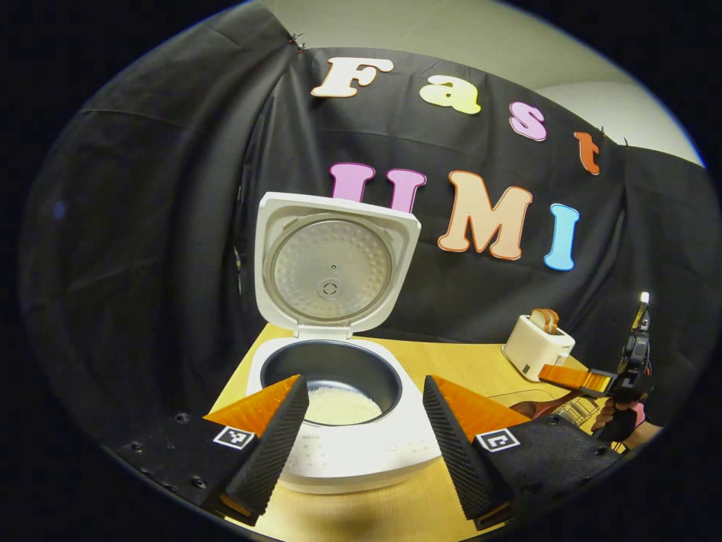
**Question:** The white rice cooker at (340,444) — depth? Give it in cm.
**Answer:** 16.2 centimetres.

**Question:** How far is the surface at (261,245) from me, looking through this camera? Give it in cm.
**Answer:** 29.7 centimetres.

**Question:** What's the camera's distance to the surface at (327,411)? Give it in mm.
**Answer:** 317 millimetres.

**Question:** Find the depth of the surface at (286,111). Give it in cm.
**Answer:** 61.7 centimetres.

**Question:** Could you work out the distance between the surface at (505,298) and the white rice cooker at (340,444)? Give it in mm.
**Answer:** 794 millimetres.

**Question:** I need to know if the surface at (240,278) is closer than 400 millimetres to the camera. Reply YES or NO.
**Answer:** NO.

